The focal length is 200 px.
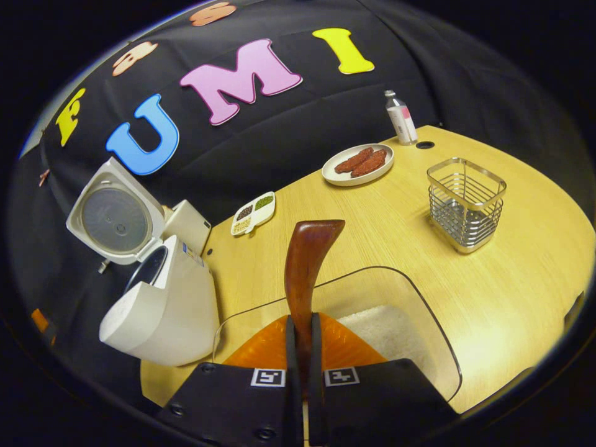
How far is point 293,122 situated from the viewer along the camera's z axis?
60.2cm

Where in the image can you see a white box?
(187, 225)

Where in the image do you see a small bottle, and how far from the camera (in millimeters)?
(400,118), 409 millimeters

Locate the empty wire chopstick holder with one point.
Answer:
(465, 205)

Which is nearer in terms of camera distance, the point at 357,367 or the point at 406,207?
the point at 357,367

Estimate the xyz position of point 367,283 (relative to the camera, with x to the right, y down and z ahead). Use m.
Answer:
(0.092, 0.091, 0.242)

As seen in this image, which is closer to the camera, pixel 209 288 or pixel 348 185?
pixel 209 288

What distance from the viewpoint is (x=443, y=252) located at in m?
0.21

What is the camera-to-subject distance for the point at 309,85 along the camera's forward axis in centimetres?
52.3

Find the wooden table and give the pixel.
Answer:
(518,285)

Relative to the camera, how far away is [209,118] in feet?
1.76

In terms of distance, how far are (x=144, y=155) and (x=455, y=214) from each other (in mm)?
901

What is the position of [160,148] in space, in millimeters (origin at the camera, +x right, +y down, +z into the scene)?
(-508, -316, 546)

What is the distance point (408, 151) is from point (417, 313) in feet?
1.57

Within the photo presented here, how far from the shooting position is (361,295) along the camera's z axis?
23.1 cm

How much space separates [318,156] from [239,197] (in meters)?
0.35

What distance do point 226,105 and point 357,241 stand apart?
632 mm

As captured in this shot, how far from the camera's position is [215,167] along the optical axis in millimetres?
647

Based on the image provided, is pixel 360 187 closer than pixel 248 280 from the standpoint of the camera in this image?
No

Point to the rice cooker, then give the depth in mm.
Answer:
[164, 310], 190 mm

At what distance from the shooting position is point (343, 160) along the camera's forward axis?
0.55 meters

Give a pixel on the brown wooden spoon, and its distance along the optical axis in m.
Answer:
(306, 261), 0.106 m

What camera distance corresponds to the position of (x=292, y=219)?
0.47 meters
